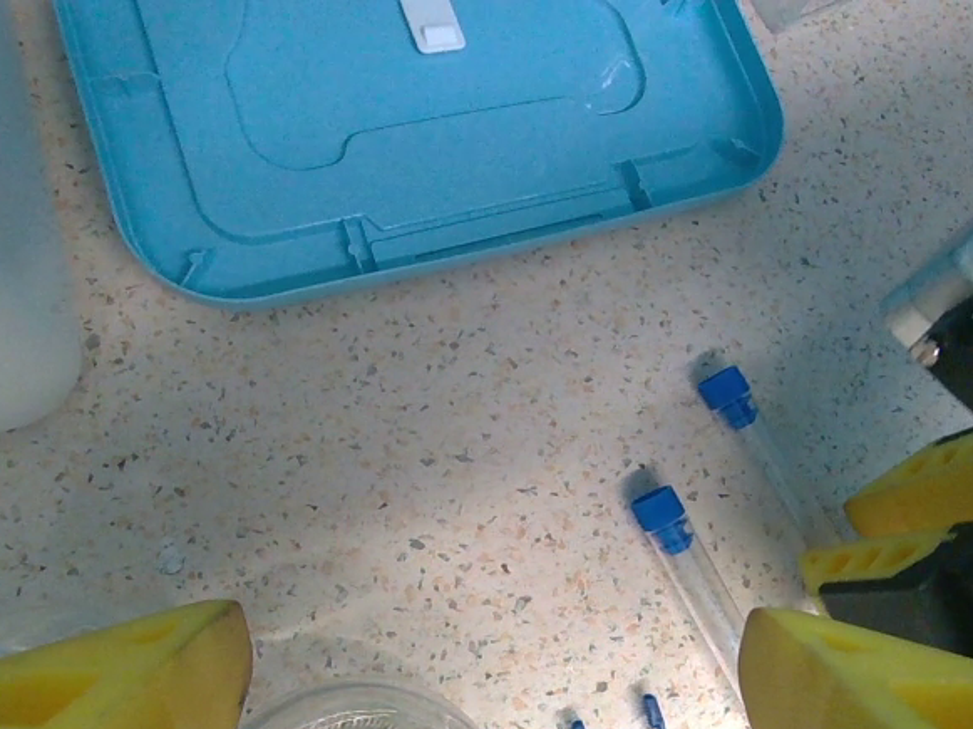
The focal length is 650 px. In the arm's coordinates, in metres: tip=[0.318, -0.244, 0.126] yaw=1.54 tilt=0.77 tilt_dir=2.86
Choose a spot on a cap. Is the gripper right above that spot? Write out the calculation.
Cap: at (724, 392)
Where the gripper would land: (409, 608)
Gap right in the picture ≈ 0.109 m
Gap up in the picture ≈ 0.073 m
Picture right, in the arm's axes = (cos(yaw), sin(yaw)) = (cos(1.54), sin(1.54)) = (0.031, 1.000)
Picture up, in the arm's axes = (-sin(yaw), cos(yaw)) = (-1.000, 0.031)
Move = gap right × picture right + gap up × picture up = 0.109 × (0.031, 1.000) + 0.073 × (-1.000, 0.031) = (-0.070, 0.111) m
Target = tip + move = (0.318, -0.244) + (-0.070, 0.111) = (0.248, -0.133) m
Length of the move = √((-0.070)² + 0.111²) = 0.131 m
Lined up (within 0.02 m)? 0.131 ≥ 0.02, so no
